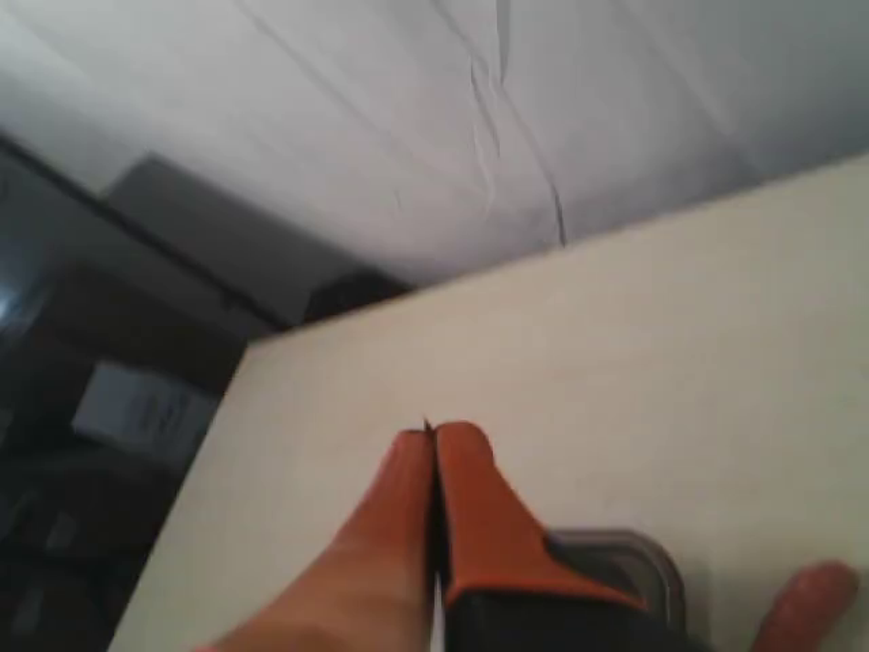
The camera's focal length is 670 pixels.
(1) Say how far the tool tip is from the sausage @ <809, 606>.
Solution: ~13.8 inches.
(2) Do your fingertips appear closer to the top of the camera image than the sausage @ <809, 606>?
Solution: Yes.
